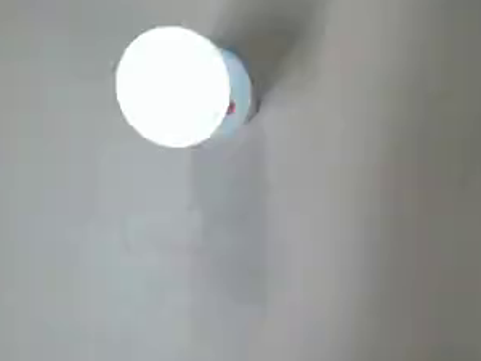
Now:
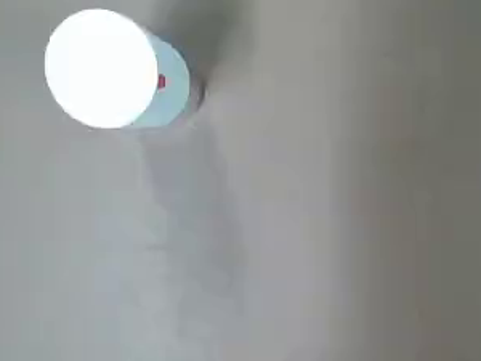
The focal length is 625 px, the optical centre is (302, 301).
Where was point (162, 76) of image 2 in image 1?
[232, 102]
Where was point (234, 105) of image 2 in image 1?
[288, 120]
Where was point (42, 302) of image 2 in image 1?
[66, 285]
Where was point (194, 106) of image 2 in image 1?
[249, 117]
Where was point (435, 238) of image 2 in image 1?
[465, 281]
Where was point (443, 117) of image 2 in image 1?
out of view
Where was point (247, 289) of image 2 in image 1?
[271, 303]
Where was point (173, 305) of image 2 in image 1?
[196, 308]
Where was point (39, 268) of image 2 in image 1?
[67, 251]
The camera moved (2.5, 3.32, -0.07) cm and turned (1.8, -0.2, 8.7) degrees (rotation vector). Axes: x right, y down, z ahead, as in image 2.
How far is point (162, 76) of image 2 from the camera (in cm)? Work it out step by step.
Same point in image 1: (232, 102)
Lens distortion: small
Without the rotation = (232, 102) rotated by (-1.8, 0.2, -8.7) degrees = (207, 136)
Shift in y = 136 - 76 = 60 px
Pixels from centre = 136 - 301 = -165 px
Depth = (focal length * move down - pixels from centre * move ahead) / shift = (625 * 3.32 - (-165) * (-0.07)) / 60 = (2075 - 11.55) / 60 = 2063.45 / 60 = 34.4 cm
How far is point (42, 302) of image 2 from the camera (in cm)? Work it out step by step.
Same point in image 1: (66, 285)
Lens distortion: small
Without the rotation = (66, 285) rotated by (-1.8, 0.2, -8.7) degrees = (70, 340)
Shift in y = 340 - 302 = 38 px
Pixels from centre = 340 - 301 = 39 px
Depth = (focal length * move down - pixels from centre * move ahead) / shift = (625 * 3.32 - 39 * (-0.07)) / 38 = (2075 - (-2.73)) / 38 = 2077.73 / 38 = 54.7 cm
